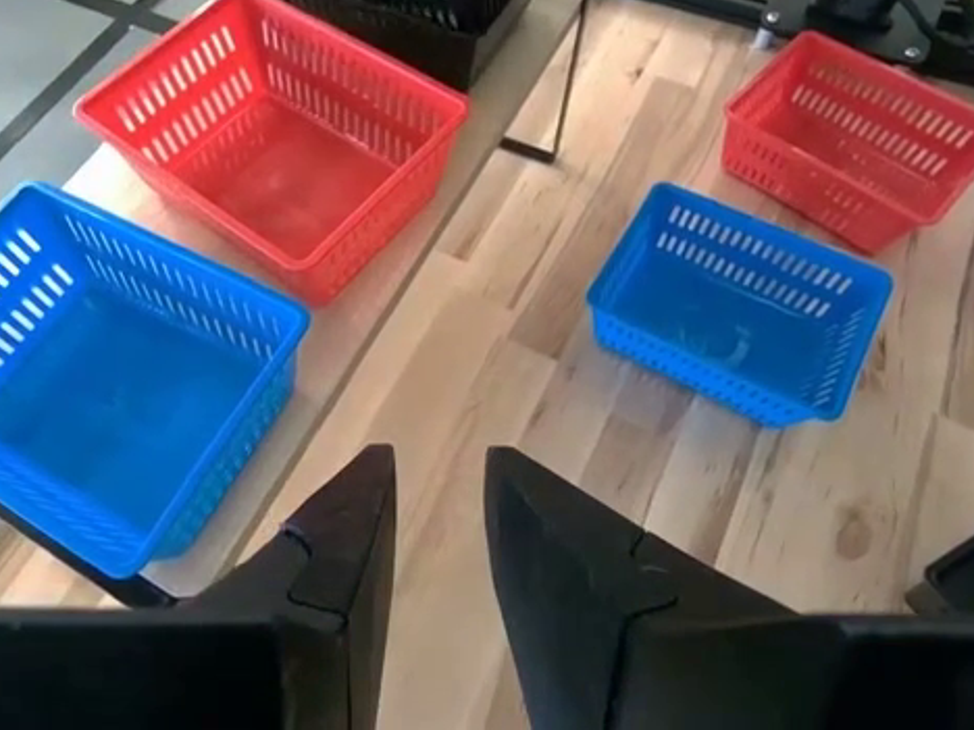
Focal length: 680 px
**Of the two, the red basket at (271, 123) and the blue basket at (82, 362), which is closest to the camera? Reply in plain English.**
Between the red basket at (271, 123) and the blue basket at (82, 362), the one closer to the camera is the blue basket.

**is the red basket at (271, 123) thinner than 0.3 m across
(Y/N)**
Y

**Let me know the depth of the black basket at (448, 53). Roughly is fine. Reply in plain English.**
From where the picture was taken, the black basket at (448, 53) is about 0.34 m away.

